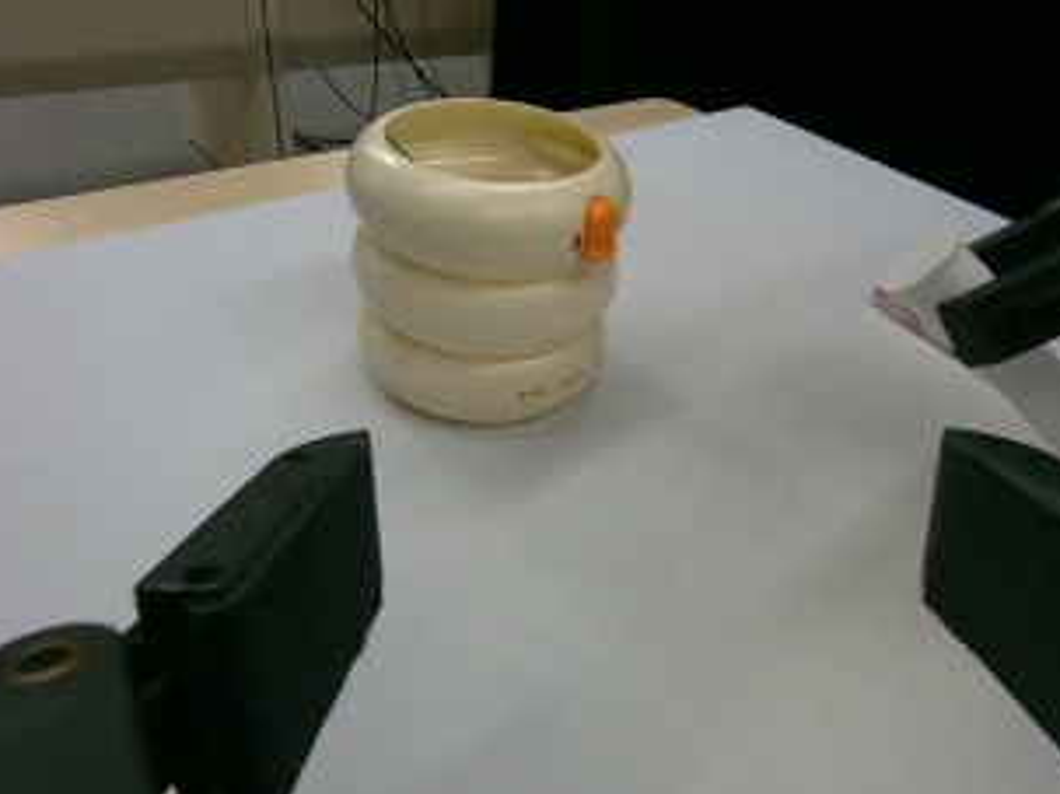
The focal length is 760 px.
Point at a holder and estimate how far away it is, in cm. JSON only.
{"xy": [488, 264], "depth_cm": 25.1}
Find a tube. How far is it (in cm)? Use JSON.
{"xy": [1054, 400], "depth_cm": 24.0}
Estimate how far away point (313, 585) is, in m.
0.080
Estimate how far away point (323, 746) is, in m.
0.197
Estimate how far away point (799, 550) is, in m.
0.274
